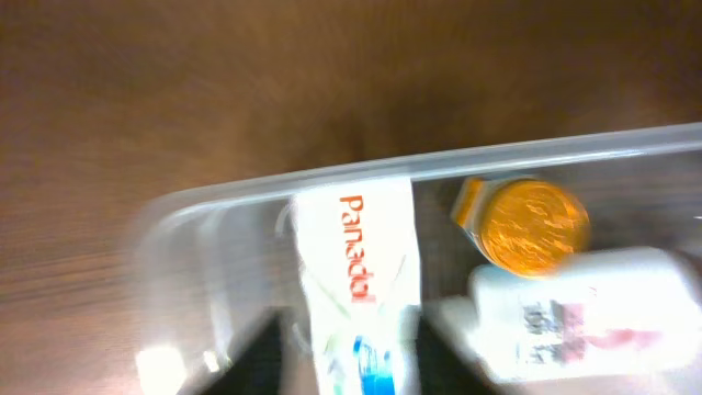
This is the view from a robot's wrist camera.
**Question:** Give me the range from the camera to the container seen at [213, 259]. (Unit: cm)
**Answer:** Approx. 21.5 centimetres

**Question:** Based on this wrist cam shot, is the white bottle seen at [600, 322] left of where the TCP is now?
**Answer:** No

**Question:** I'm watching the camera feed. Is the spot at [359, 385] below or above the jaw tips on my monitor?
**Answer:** Below

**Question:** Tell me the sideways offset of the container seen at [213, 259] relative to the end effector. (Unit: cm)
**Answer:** 8.4 centimetres left

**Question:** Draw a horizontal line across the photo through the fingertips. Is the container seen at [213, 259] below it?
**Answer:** No

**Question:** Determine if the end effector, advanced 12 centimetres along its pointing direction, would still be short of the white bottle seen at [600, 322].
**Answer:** No

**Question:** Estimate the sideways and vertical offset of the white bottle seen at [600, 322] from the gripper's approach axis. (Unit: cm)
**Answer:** 12.0 centimetres right and 5.6 centimetres down

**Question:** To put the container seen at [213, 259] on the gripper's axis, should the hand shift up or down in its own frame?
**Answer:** Down

